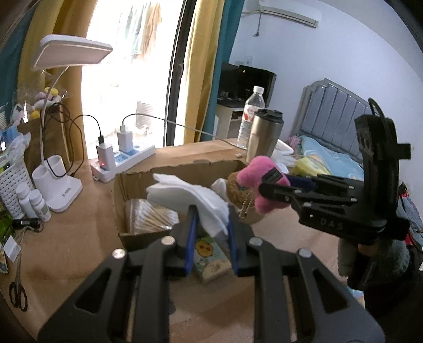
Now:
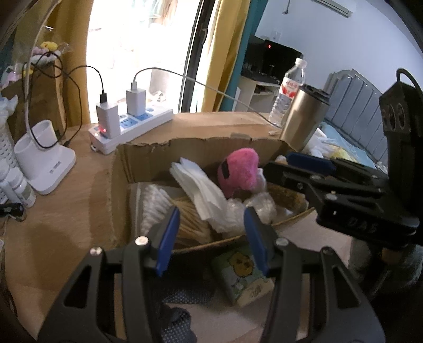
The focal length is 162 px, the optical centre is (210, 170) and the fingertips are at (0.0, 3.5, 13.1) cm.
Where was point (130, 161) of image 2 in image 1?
[125, 185]
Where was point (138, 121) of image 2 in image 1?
[128, 156]
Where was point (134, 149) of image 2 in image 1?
[127, 177]
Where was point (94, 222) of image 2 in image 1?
[100, 229]
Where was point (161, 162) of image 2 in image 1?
[145, 184]
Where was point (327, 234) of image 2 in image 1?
[287, 226]
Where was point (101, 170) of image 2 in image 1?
[103, 193]
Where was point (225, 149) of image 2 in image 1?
[190, 171]
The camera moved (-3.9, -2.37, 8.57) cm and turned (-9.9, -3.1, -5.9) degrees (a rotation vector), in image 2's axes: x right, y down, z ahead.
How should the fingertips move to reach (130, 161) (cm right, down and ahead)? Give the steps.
Same point in image 1: (125, 185)
Lens distortion: too large to triangulate
Depth by eye ≈ 18.3 cm
Right of the camera ≈ -9.8 cm
Down from the camera ≈ -1.1 cm
Offset = (right, down, depth) − fingertips = (-9.8, -1.1, 18.3) − (0.0, 3.5, 13.1) = (-9.8, -4.6, 5.2) cm
Would the fingertips close on that exact spot? no
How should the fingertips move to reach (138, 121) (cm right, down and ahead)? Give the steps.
Same point in image 1: (128, 156)
Lens distortion: too large to triangulate
Depth by eye ≈ 28.6 cm
Right of the camera ≈ -14.2 cm
Down from the camera ≈ -9.6 cm
Offset = (right, down, depth) − fingertips = (-14.2, -9.6, 28.6) − (0.0, 3.5, 13.1) = (-14.2, -13.1, 15.5) cm
Would the fingertips close on that exact spot? no
